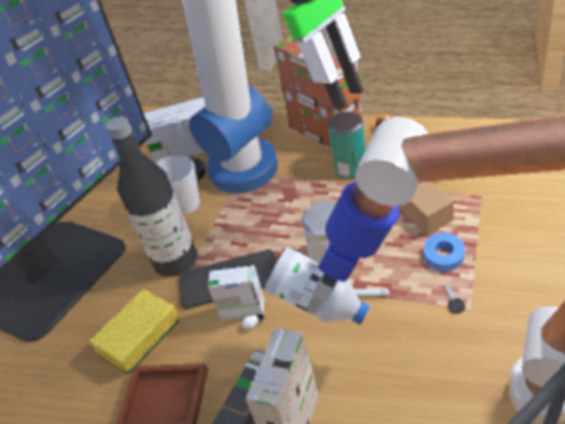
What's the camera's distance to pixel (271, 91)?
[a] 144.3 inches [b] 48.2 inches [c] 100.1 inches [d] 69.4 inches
c
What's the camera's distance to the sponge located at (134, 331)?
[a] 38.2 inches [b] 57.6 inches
a
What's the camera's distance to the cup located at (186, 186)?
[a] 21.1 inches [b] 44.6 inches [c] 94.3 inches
b
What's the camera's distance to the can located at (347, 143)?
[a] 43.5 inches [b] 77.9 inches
a
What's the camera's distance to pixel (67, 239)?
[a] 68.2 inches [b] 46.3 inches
b
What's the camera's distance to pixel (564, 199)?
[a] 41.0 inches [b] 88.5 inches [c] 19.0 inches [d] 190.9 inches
a
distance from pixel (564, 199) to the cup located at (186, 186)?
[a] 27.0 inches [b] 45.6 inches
a
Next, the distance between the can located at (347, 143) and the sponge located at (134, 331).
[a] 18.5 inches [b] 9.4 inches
a
